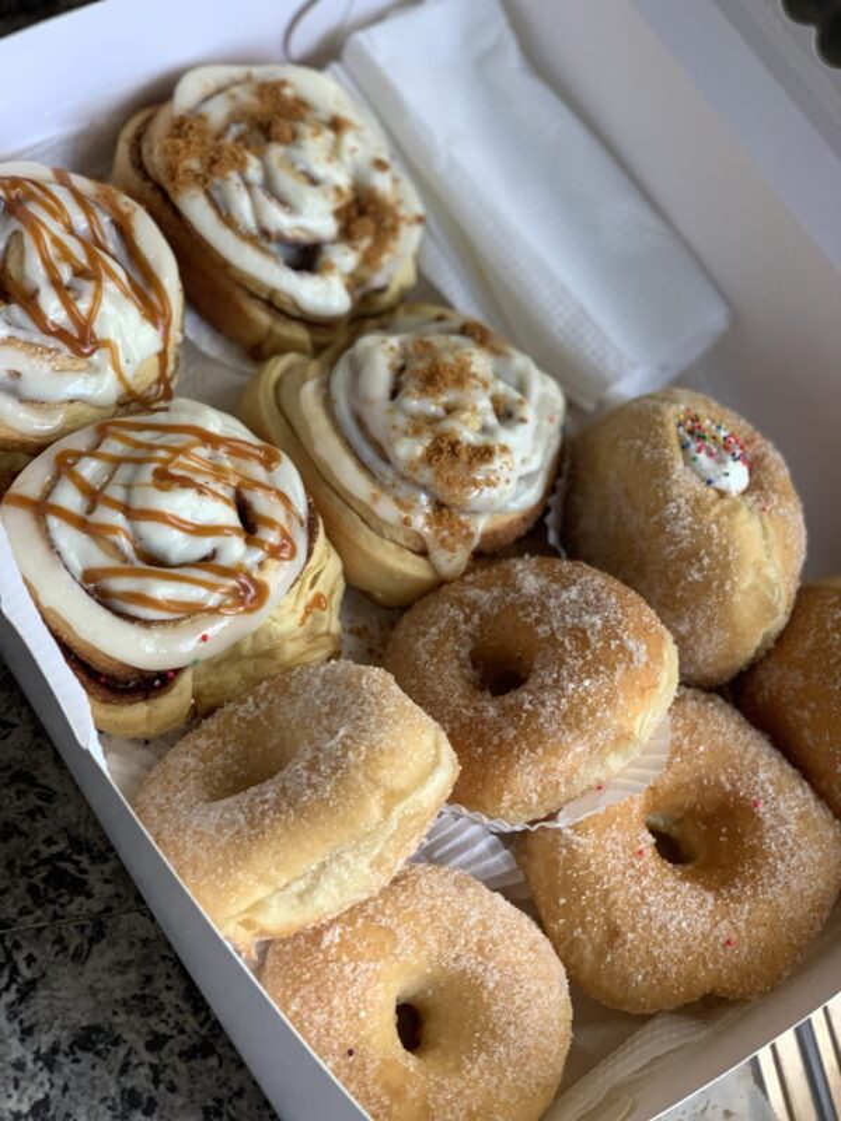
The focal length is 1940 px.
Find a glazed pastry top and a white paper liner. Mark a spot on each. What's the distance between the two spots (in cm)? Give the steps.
Glazed pastry top: pixel (288, 181), depth: about 63.2 cm
White paper liner: pixel (597, 792), depth: about 57.7 cm
Offset in the image plane: about 21.5 cm
Depth offset = 63.2 - 57.7 = 5.5 cm
Distance = sqrt(offset in the image plane^2 + depth offset^2) = sqrt(21.5^2 + 5.5^2) = 22.2 cm
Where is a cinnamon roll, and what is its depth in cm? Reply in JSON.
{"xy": [415, 444], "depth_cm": 59.5}
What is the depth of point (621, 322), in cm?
69.2
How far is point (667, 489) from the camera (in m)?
0.612
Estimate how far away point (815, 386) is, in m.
0.683
